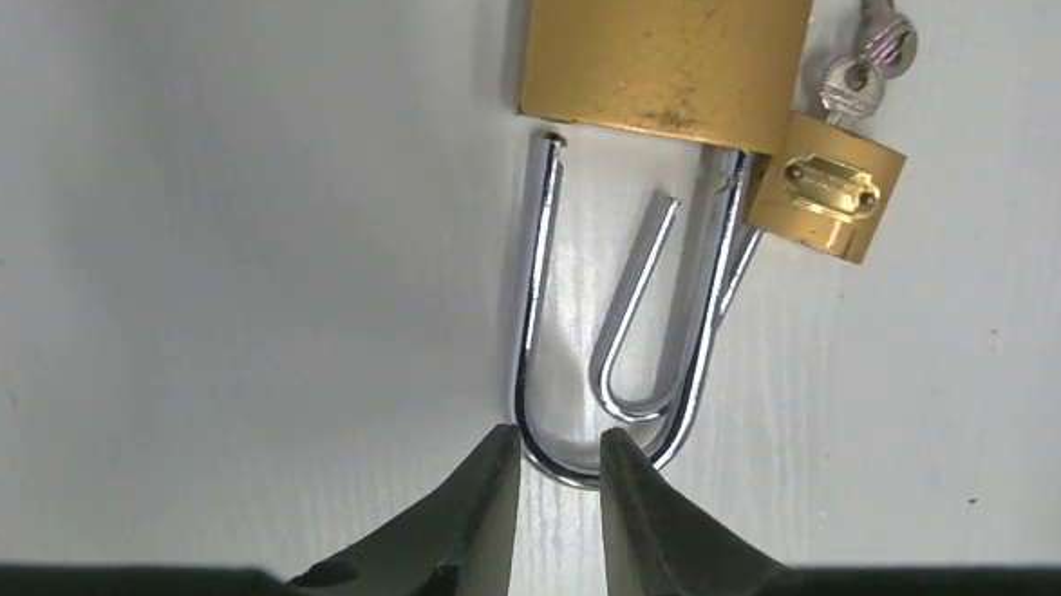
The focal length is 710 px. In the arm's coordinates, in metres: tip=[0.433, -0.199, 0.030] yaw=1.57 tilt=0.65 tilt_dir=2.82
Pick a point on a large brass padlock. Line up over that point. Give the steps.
Large brass padlock: pixel (671, 11)
Spot straight below the gripper: (539, 410)
Gap right in the image ~ 0.023 m
Gap up in the image ~ 0.085 m
Image right, in the arm's axes = (cos(yaw), sin(yaw)) = (cos(1.57), sin(1.57)) = (0.001, 1.000)
Image up, in the arm's axes = (-sin(yaw), cos(yaw)) = (-1.000, 0.001)
Move = gap right * image right + gap up * image up = 0.023 * (0.001, 1.000) + 0.085 * (-1.000, 0.001) = (-0.085, 0.023) m
Goal = tip + move = (0.433, -0.199) + (-0.085, 0.023) = (0.348, -0.176) m
Length of the move = sqrt((-0.085)**2 + 0.023**2) = 0.088 m
Lined up to begin with (within 0.02 m)? 0.088 >= 0.02, so no
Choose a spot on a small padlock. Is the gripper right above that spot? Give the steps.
Small padlock: pixel (825, 188)
Spot straight below the gripper: (539, 410)
Gap right in the image ~ 0.061 m
Gap up in the image ~ 0.052 m
Image right, in the arm's axes = (cos(yaw), sin(yaw)) = (cos(1.57), sin(1.57)) = (0.001, 1.000)
Image up, in the arm's axes = (-sin(yaw), cos(yaw)) = (-1.000, 0.001)
Move = gap right * image right + gap up * image up = 0.061 * (0.001, 1.000) + 0.052 * (-1.000, 0.001) = (-0.052, 0.061) m
Goal = tip + move = (0.433, -0.199) + (-0.052, 0.061) = (0.381, -0.138) m
Length of the move = sqrt((-0.052)**2 + 0.061**2) = 0.080 m
Lined up (within 0.02 m)? 0.080 >= 0.02, so no
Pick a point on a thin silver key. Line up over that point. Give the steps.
Thin silver key: pixel (852, 89)
Spot straight below the gripper: (539, 410)
Gap right in the image ~ 0.070 m
Gap up in the image ~ 0.073 m
Image right, in the arm's axes = (cos(yaw), sin(yaw)) = (cos(1.57), sin(1.57)) = (0.001, 1.000)
Image up, in the arm's axes = (-sin(yaw), cos(yaw)) = (-1.000, 0.001)
Move = gap right * image right + gap up * image up = 0.070 * (0.001, 1.000) + 0.073 * (-1.000, 0.001) = (-0.073, 0.070) m
Goal = tip + move = (0.433, -0.199) + (-0.073, 0.070) = (0.360, -0.129) m
Length of the move = sqrt((-0.073)**2 + 0.070**2) = 0.101 m
Lined up to begin with (within 0.02 m)? 0.101 >= 0.02, so no
